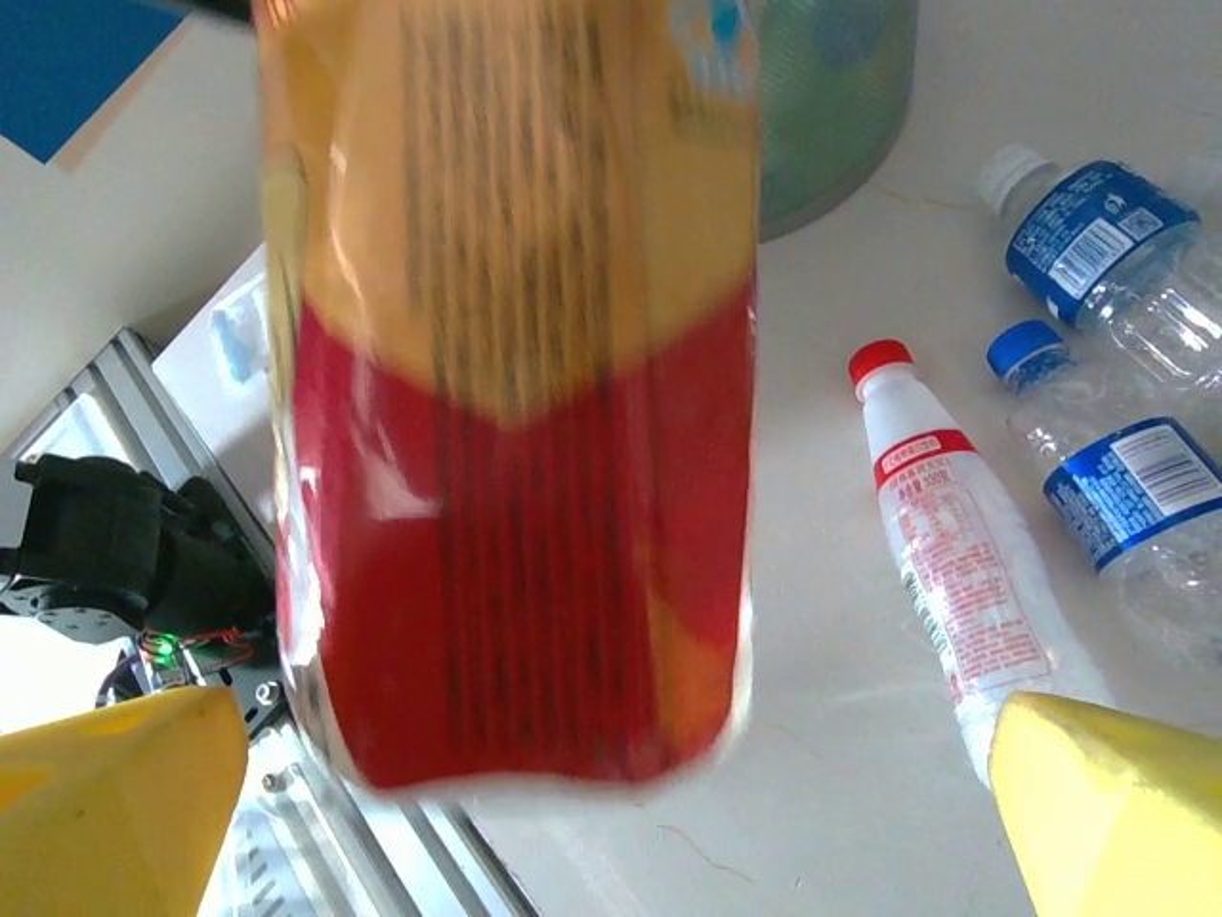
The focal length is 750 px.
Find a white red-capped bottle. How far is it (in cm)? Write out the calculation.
Pixel: (965, 553)
Endpoints: (902, 577), (1022, 518)
Span in the image = sqrt((1022 - 902)**2 + (577 - 518)**2) = 134 px
Actual span ~ 5.2 cm
Distance = focal length * actual span / span in the image = 750 * 5.2 / 134 = 29.1 cm
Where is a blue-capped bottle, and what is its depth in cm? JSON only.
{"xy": [1131, 482], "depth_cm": 28.1}
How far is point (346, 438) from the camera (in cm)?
6.9
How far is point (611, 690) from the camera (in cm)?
7.1
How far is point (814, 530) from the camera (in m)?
0.37
